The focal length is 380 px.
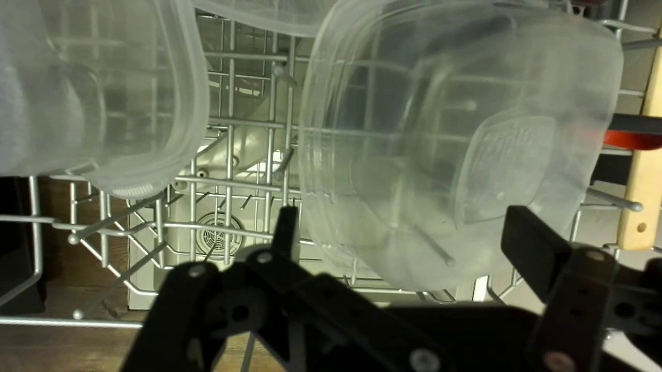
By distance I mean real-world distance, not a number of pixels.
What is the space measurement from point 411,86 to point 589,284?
0.104 m

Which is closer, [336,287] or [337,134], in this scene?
[336,287]

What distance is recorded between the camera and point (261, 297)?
11.0 cm

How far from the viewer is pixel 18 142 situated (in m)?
0.128

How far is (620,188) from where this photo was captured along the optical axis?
279mm

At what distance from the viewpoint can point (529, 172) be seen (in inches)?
7.44

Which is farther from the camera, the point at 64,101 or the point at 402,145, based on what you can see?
the point at 402,145

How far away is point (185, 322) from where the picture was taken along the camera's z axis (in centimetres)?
8.8

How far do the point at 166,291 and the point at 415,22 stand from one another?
14.5cm

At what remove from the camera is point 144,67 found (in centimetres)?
14.3

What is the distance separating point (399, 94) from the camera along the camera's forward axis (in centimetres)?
17.1

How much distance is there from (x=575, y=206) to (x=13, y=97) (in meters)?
0.256

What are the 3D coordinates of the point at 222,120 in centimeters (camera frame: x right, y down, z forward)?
(-7.1, -4.3, 24.4)

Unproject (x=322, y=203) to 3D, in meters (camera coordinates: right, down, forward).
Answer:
(-0.006, 0.009, 0.200)

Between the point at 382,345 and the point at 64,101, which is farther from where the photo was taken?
the point at 64,101

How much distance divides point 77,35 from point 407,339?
0.481ft

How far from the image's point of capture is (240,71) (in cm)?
25.4
